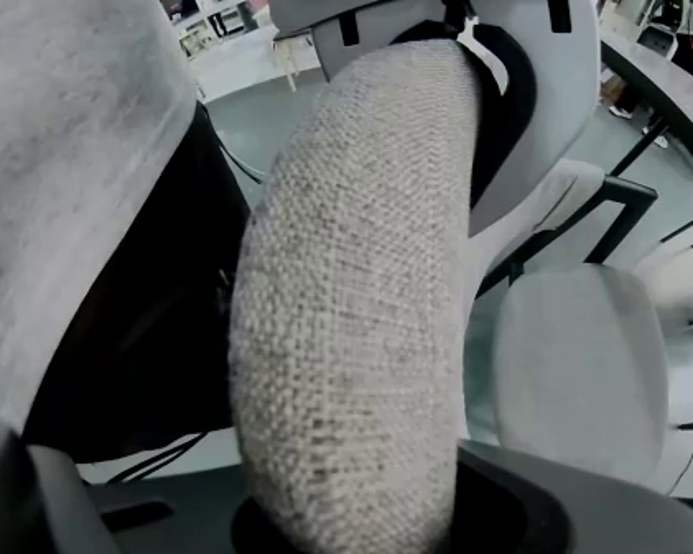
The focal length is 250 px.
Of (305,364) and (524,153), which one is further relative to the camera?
(524,153)

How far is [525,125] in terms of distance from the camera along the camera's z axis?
0.085 metres

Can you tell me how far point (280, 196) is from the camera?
0.080m

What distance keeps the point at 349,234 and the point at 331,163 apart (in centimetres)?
2.5

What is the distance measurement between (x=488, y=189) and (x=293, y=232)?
0.091 m

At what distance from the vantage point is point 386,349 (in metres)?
0.065

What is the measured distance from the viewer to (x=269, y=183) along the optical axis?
8.5 centimetres

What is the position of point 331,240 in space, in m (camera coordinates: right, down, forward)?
(-0.004, -0.010, 0.072)

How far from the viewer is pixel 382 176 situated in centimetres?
7.5

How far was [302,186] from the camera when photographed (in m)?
0.078

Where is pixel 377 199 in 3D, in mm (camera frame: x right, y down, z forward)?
(9, -23, 73)

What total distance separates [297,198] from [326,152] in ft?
0.059

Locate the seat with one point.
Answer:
[585,372]

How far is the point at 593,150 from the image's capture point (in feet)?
3.423

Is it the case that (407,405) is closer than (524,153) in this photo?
Yes

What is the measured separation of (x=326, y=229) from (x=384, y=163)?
2.8 cm

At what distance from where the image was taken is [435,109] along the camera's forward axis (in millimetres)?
85
